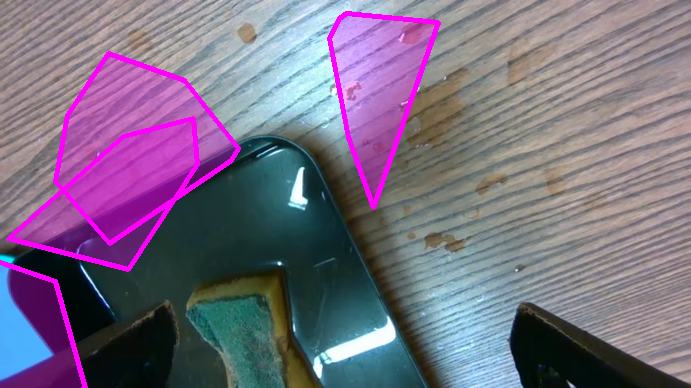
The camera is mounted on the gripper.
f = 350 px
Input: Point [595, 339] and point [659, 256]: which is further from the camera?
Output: point [659, 256]
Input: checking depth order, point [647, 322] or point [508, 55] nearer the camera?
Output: point [508, 55]
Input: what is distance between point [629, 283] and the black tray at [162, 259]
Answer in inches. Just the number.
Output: 11.2
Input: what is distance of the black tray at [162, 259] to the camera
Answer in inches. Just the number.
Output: 8.7
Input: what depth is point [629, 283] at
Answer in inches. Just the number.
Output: 8.1
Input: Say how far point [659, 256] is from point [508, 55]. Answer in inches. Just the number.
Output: 5.7
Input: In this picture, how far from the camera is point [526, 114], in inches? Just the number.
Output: 7.3
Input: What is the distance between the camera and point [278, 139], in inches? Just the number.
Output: 7.6
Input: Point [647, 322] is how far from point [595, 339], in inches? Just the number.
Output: 7.8
